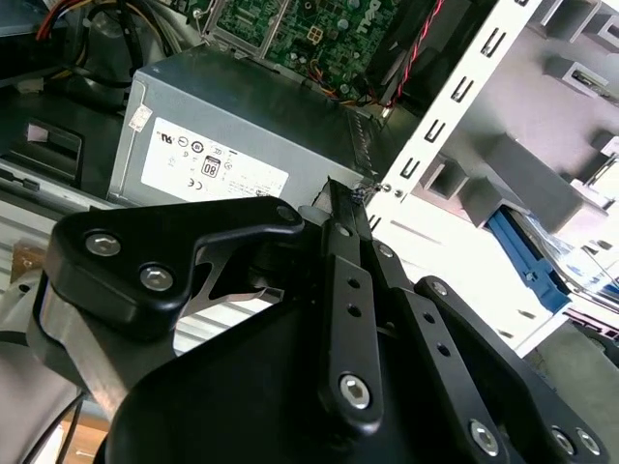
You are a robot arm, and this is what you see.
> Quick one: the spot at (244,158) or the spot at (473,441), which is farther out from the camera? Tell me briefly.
The spot at (244,158) is more distant.
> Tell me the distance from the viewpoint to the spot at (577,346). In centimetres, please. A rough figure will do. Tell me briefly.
Roughly 127 centimetres.
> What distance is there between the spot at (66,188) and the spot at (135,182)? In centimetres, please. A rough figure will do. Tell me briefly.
That's roughly 4 centimetres.
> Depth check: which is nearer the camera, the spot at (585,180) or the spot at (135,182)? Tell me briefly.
The spot at (135,182) is closer.
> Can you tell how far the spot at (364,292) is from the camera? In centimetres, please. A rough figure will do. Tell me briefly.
The camera is 9 centimetres from the spot at (364,292).
